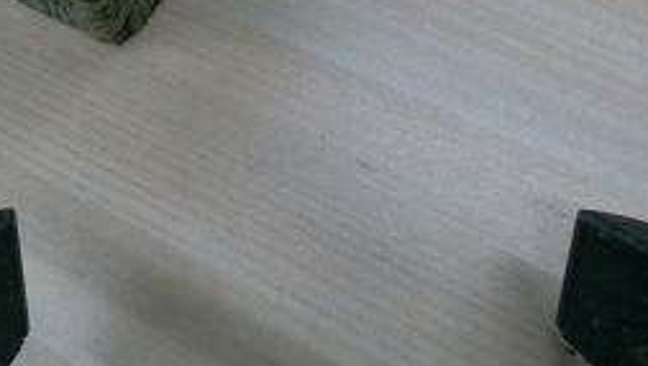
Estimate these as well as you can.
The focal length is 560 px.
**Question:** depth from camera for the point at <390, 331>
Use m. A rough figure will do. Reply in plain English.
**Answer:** Somewhere near 0.11 meters.

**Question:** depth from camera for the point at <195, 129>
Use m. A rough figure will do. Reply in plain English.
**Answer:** Somewhere near 0.12 meters.

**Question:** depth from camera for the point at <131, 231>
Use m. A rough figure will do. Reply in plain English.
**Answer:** Somewhere near 0.11 meters.

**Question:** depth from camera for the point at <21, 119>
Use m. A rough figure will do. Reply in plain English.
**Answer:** Somewhere near 0.12 meters.

